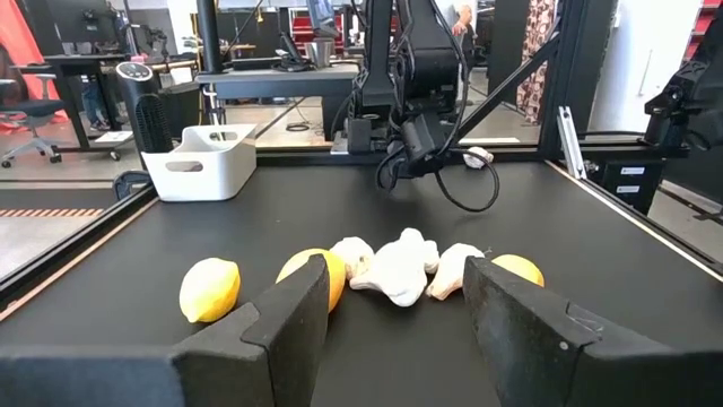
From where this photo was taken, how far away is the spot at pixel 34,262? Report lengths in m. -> 0.409 m.
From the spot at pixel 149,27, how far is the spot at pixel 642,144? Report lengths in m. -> 4.705 m.
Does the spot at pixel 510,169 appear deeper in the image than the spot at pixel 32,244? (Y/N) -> N.
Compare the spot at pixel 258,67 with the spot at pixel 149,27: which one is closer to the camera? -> The spot at pixel 258,67.
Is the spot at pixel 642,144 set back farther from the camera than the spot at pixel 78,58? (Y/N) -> N.
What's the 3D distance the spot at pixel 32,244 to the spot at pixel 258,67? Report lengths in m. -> 2.195 m.
